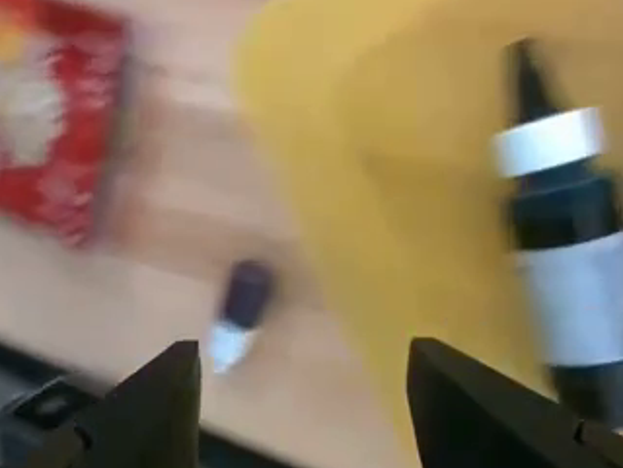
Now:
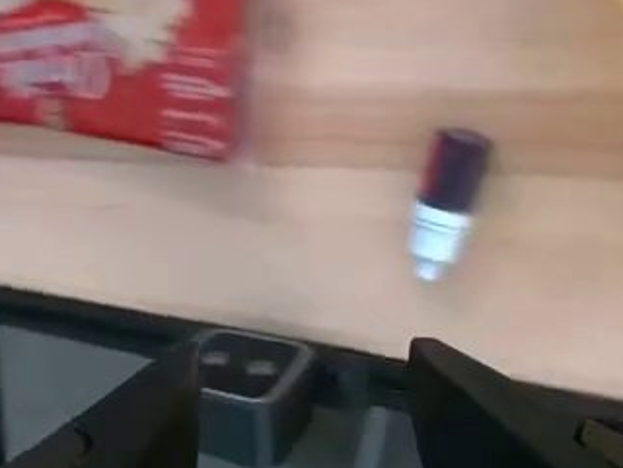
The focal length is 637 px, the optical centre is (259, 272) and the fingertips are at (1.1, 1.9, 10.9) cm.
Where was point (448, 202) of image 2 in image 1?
[235, 318]
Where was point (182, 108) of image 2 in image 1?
[52, 203]
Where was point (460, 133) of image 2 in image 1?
[251, 268]
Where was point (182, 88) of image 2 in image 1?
[53, 189]
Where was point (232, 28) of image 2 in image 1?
[94, 153]
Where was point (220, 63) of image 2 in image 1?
[83, 176]
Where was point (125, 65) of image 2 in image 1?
[12, 161]
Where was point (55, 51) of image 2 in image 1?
out of view
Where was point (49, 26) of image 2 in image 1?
out of view
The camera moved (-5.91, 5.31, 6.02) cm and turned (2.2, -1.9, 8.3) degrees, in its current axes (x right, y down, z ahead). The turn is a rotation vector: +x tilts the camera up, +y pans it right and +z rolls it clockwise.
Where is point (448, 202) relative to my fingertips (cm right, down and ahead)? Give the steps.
Same point in image 1: (235, 318)
Lens distortion: small
Without the rotation = (235, 318) rotated by (-2.2, 1.9, -8.3) degrees = (265, 344)
Parallax in x = 265 - 448 = -183 px
Pixels from centre = 265 - 259 = 6 px
Depth = (focal length · move right - pixels from centre · move ahead) / parallax = (637 · (-5.91) - 6 · 6.02) / (-183) = (-3764.67 - 36.12) / (-183) = -3800.79 / (-183) = 20.8 cm
Right of the camera = (x - centre x) · depth / focal length = (448 - 259) · 20.8 / 637 = 6.2 cm
Down from the camera = (y - centre y) · depth / focal length = (202 - 272) · 20.8 / 637 = -2.3 cm
Offset = (right, down, depth) - fingertips = (6.2, -2.3, 20.8) - (1.1, 1.9, 10.9) = (5.1, -4.2, 9.9) cm
Between the fingers? no
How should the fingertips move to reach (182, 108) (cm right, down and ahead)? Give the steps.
Same point in image 1: (52, 203)
Lens distortion: small
Without the rotation = (52, 203) rotated by (-2.2, 1.9, -8.3) degrees = (70, 257)
Parallax in y = 257 - 108 = 149 px
Pixels from centre = 257 - 272 = -15 px
Depth = (focal length · move down - pixels from centre · move ahead) / parallax = (637 · 5.31 - (-15) · 6.02) / 149 = (3382.47 - (-90.3)) / 149 = 3472.77 / 149 = 23.3 cm
Right of the camera = (x - centre x) · depth / focal length = (182 - 259) · 23.3 / 637 = -2.8 cm
Down from the camera = (y - centre y) · depth / focal length = (108 - 272) · 23.3 / 637 = -6.0 cm
Offset = (right, down, depth) - fingertips = (-2.8, -6.0, 23.3) - (1.1, 1.9, 10.9) = (-3.9, -7.9, 12.4) cm
Between the fingers? no
